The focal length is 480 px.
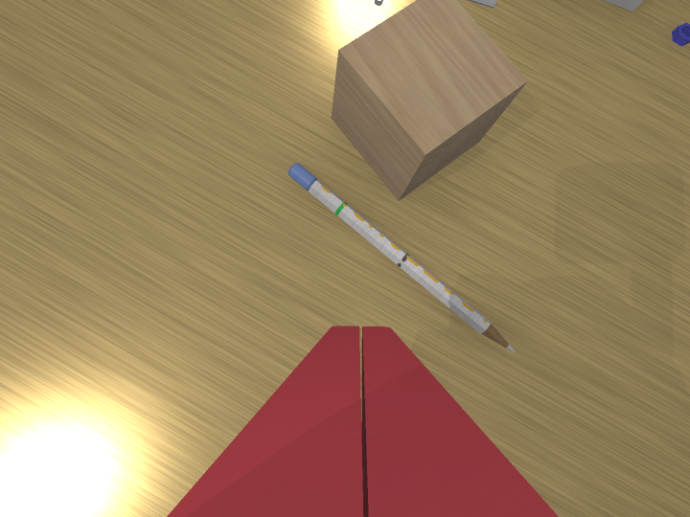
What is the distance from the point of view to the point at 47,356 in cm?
19.9

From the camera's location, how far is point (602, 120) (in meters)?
0.243

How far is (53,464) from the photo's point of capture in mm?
190

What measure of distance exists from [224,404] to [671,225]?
0.746 ft

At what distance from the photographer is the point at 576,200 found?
23.3 cm

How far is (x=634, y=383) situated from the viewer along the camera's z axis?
21.6 centimetres

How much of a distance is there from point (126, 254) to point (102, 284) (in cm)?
1.7

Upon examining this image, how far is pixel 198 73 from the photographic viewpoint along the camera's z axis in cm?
23.1

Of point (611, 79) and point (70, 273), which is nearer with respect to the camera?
point (70, 273)

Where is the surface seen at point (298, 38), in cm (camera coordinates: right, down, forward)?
(-2.3, -11.0, 23.9)

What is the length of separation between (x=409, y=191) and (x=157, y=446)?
15.5cm

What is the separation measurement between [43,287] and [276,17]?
0.551 ft

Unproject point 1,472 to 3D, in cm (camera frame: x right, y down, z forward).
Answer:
(-13.6, 8.5, 18.8)

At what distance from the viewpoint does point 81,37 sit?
23.0cm

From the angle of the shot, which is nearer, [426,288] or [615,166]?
[426,288]

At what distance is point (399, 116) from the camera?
0.579 feet
